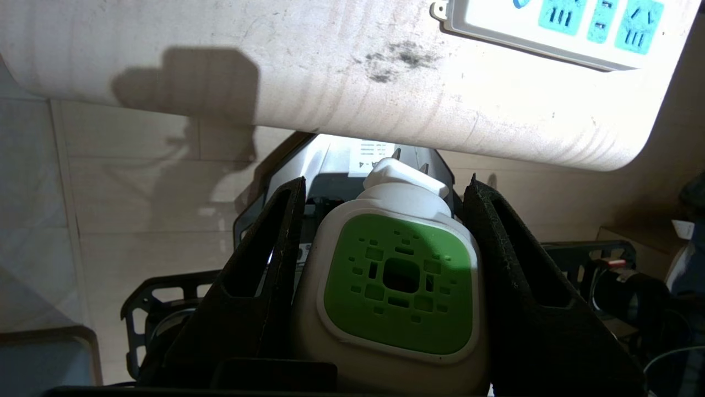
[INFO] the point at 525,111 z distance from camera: 29.4 centimeters
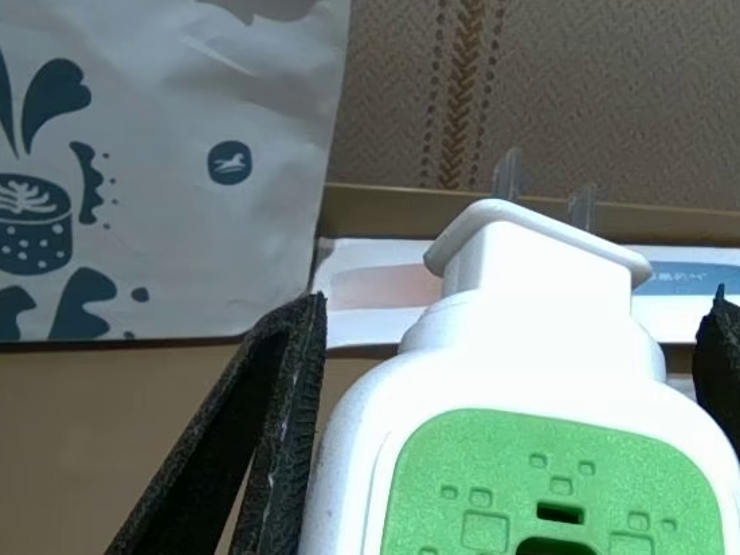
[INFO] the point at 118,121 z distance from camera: 20.0 centimeters
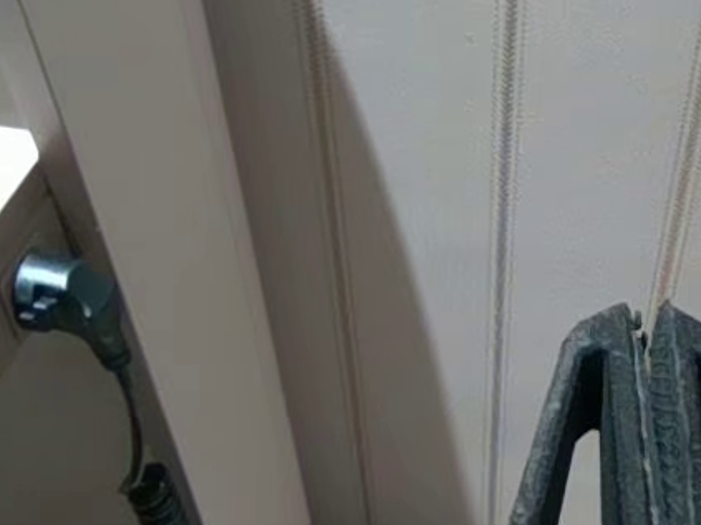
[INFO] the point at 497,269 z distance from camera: 75.8 centimeters
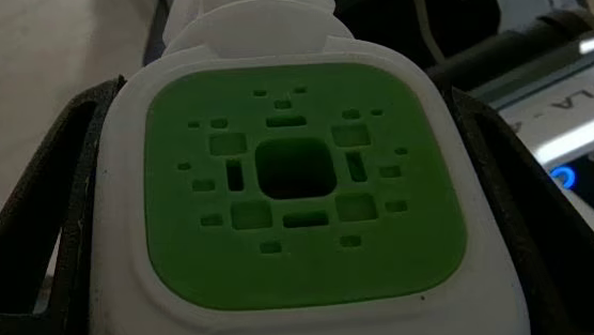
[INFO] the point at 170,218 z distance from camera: 8.1 centimeters
